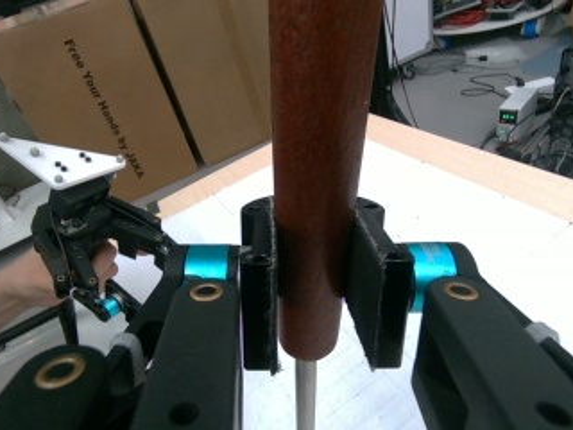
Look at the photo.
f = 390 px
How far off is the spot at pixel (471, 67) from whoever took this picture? 94.5in
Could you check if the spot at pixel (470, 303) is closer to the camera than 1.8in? no
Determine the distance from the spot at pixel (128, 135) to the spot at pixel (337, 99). 80.3in
